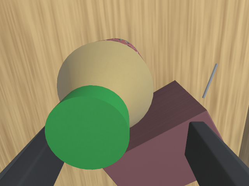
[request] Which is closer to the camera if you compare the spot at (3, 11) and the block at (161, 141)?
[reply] the block at (161, 141)
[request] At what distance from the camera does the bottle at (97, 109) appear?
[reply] 0.056 m
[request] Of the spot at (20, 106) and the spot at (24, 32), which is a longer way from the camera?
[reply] the spot at (20, 106)
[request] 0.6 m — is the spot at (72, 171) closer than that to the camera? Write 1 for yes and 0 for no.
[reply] 1
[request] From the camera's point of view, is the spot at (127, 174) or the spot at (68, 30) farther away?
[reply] the spot at (68, 30)
